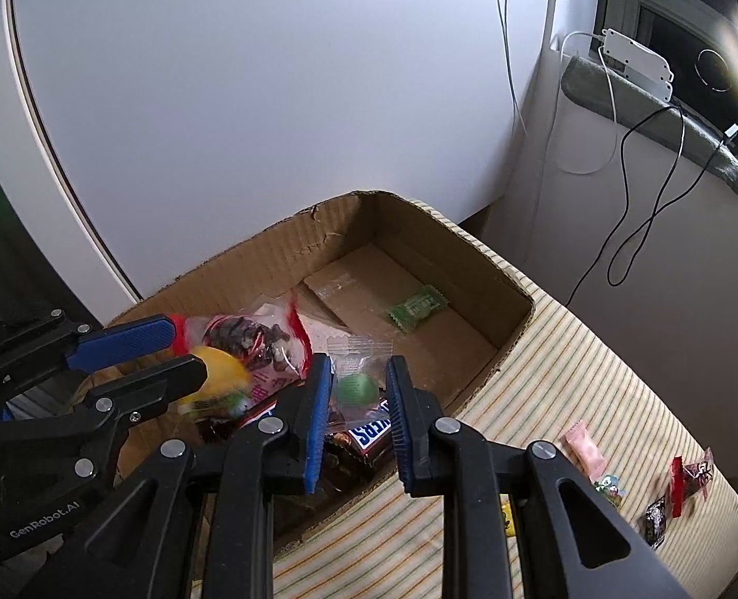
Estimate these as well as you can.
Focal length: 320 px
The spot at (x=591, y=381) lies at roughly 21.2cm from the camera.
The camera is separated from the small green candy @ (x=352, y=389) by 11.8cm.
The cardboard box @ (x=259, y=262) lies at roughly 22.9cm from the camera.
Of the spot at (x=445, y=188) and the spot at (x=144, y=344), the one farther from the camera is the spot at (x=445, y=188).
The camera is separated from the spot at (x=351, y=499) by 12.1cm.
